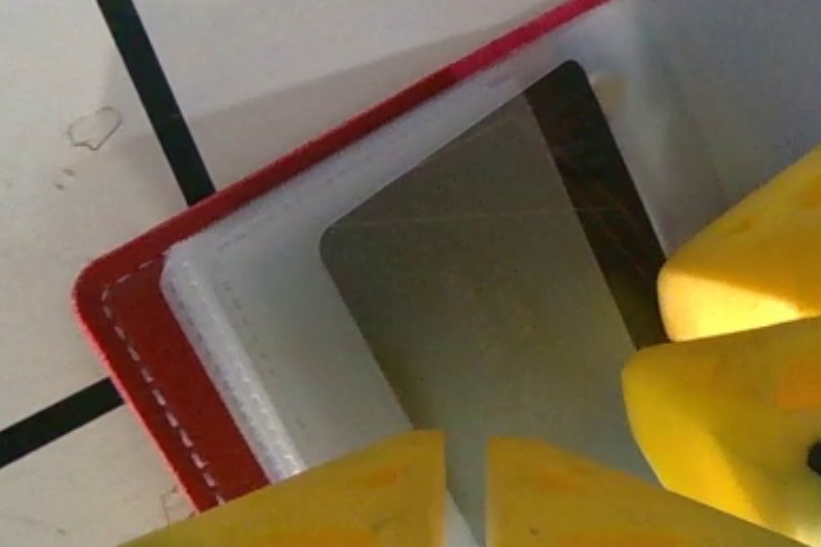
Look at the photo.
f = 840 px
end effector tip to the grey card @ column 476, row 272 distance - 0.03m
